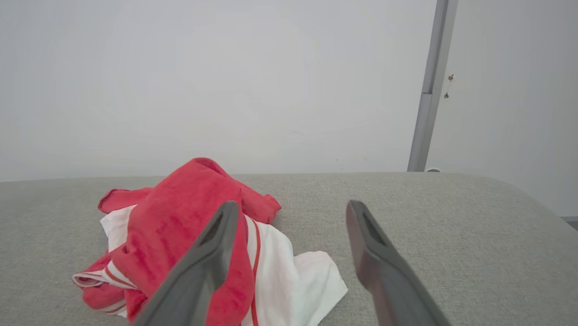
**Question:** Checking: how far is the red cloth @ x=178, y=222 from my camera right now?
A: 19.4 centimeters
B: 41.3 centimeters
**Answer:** A: 19.4 centimeters

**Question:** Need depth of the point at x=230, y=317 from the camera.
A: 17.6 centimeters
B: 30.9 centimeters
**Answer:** A: 17.6 centimeters

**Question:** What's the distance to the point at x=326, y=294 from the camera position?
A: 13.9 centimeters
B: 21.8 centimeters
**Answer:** B: 21.8 centimeters

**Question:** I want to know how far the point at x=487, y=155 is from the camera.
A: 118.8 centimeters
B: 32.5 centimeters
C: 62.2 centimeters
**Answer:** C: 62.2 centimeters

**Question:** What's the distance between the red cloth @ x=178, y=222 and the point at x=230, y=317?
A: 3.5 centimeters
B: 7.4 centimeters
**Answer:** B: 7.4 centimeters

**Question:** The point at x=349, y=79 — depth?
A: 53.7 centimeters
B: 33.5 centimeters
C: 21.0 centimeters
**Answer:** A: 53.7 centimeters

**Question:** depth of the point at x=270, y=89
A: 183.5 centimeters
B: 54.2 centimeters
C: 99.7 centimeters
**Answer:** B: 54.2 centimeters

